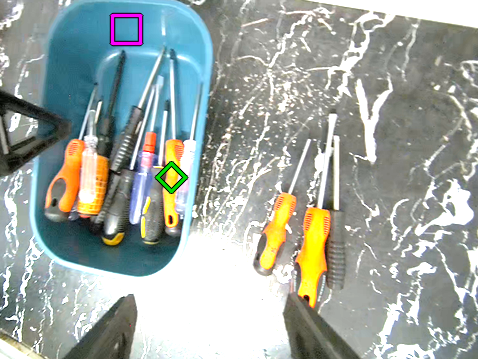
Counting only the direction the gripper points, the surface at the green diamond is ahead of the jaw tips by 148 millimetres.
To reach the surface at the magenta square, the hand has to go left.
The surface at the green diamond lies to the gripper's left.
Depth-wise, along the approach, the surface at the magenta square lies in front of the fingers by 222 millimetres.
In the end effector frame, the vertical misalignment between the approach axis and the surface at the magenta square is 127 millimetres up.
